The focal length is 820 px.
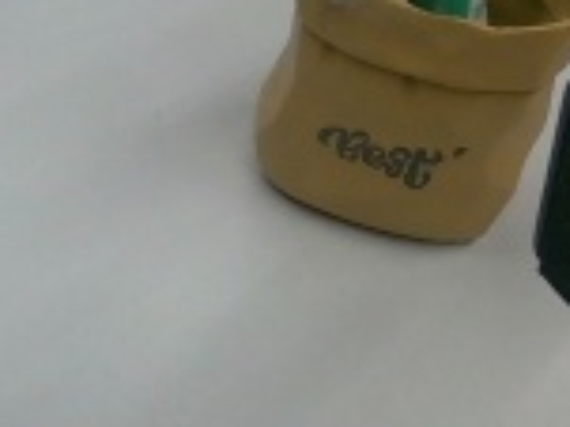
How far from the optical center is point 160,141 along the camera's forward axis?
277 millimetres

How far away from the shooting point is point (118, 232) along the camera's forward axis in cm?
24.4

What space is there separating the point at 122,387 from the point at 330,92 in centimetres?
9.6

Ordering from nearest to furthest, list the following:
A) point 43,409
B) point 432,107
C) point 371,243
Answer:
point 43,409
point 432,107
point 371,243

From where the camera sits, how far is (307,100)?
0.768 ft

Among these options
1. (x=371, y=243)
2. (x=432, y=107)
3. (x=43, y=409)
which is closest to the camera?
(x=43, y=409)

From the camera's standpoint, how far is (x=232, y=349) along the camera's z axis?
0.221 meters

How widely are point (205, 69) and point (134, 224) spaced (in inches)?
3.40

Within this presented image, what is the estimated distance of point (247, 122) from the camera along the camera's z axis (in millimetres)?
289

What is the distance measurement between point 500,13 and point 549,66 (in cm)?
4.9

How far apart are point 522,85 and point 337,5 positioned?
1.99 inches

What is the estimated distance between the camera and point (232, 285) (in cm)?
23.6

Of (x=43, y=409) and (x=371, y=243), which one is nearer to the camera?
(x=43, y=409)

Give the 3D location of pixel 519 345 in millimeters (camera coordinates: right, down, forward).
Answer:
(62, 35, 236)

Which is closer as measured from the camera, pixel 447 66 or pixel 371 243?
pixel 447 66

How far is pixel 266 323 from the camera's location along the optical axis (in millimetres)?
229

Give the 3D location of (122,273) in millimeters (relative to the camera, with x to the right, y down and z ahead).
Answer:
(-47, 17, 234)

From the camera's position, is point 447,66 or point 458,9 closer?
point 447,66

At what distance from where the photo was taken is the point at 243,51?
1.052 ft

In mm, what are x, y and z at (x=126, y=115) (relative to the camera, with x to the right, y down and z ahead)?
(-56, -35, 284)

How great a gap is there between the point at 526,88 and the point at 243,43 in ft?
0.449

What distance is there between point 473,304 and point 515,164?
0.041 metres

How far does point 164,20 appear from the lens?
1.085 ft
